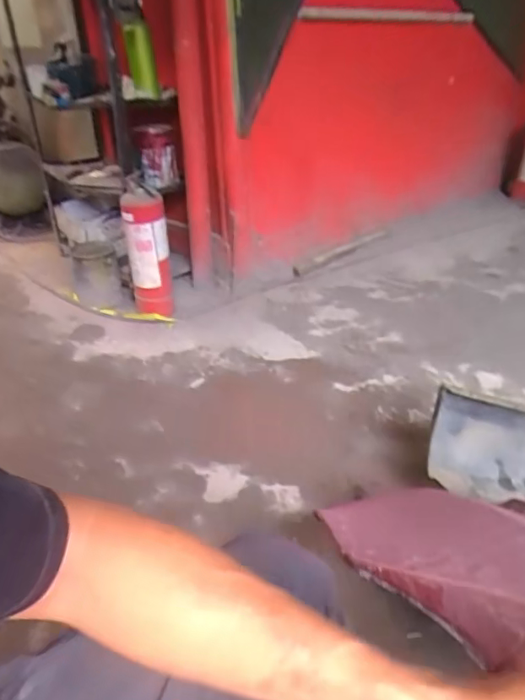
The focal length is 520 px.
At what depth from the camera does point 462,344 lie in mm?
1584

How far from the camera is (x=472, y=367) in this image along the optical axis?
1.505m

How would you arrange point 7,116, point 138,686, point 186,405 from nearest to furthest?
point 138,686
point 186,405
point 7,116

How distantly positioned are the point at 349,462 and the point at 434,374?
1.380 feet

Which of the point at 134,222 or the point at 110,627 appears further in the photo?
the point at 134,222

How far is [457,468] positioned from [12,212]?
7.195 feet

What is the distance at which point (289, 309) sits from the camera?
182.1 cm

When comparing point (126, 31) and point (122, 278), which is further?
point (122, 278)

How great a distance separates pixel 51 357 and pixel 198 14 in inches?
45.00

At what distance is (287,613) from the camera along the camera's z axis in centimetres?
30.8

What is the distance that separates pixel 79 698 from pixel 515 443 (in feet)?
2.961

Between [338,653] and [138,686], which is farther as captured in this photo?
[138,686]

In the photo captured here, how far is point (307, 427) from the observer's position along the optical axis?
1.330m

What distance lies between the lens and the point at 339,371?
4.893 feet

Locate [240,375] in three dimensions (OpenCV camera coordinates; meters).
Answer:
(-0.062, 0.073, 1.502)

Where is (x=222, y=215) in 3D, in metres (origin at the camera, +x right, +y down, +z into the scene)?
(-0.137, -0.458, 1.781)

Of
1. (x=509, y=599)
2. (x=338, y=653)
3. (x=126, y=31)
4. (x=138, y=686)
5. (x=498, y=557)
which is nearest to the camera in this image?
(x=338, y=653)

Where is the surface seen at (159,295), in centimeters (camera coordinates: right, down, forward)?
(-34.5, -18.0, 173.5)

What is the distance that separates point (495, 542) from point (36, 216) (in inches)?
91.68

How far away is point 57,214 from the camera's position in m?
2.076

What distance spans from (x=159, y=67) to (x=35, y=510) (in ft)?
5.798

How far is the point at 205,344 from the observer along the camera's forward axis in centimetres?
167.7

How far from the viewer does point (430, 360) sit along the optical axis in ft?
5.050
